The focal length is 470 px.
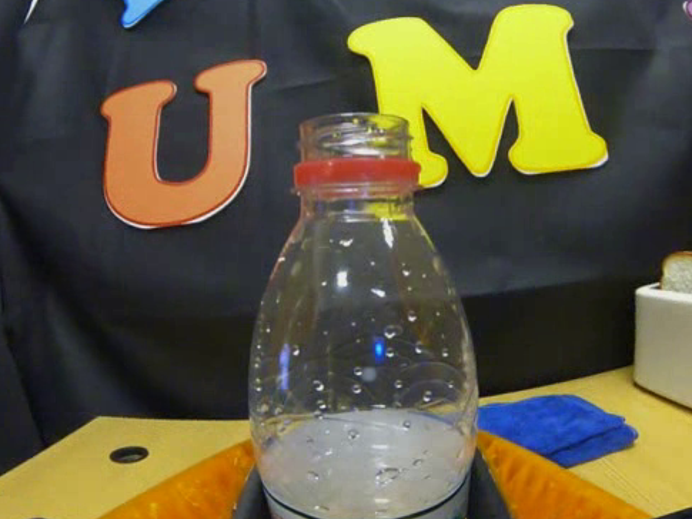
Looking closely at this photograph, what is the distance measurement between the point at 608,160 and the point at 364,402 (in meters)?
0.613

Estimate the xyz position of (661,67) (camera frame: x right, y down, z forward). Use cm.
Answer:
(48.9, -34.0, 52.7)

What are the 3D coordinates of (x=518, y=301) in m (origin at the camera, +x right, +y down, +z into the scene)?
(0.227, 0.064, 0.568)

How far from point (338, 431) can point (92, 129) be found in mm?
797

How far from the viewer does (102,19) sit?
709 mm

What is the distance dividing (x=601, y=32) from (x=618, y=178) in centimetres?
27.7

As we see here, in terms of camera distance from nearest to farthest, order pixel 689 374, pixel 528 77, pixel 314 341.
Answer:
pixel 314 341
pixel 689 374
pixel 528 77

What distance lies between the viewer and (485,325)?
0.575 meters

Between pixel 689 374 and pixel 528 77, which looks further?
pixel 528 77

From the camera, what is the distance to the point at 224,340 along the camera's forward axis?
0.634m

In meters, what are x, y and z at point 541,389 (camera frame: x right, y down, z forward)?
(0.271, 0.210, 0.573)

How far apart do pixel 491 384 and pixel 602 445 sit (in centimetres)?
23.5

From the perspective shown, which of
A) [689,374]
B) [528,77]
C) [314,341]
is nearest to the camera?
[314,341]

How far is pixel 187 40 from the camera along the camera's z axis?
2.211 ft

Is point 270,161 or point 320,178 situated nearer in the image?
point 320,178

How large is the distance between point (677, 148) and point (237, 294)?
2.257 feet

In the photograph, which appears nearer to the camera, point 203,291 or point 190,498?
point 190,498

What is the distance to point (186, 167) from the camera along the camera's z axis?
0.650 metres

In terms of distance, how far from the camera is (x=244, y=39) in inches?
25.67

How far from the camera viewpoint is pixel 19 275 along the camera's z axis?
0.674 meters

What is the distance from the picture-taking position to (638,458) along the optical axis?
0.337m

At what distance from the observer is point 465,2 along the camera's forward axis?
1.864 ft

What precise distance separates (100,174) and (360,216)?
72.0cm
